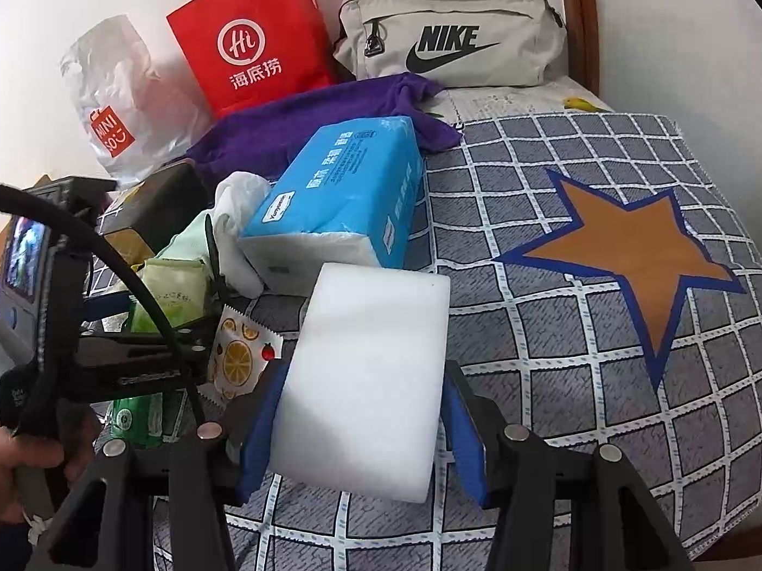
Operator: Using clock directions with 12 straight ahead, is the purple cloth at (261, 139) nearer 3 o'clock or 9 o'clock for someone behind the camera facing the same way? Format: JSON
Robot: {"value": "9 o'clock"}
Operator: Which of the image's two halves, left or right, should you print if you want the part of the purple cloth at (261, 139) in the print? Format: JSON
Robot: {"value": "left"}
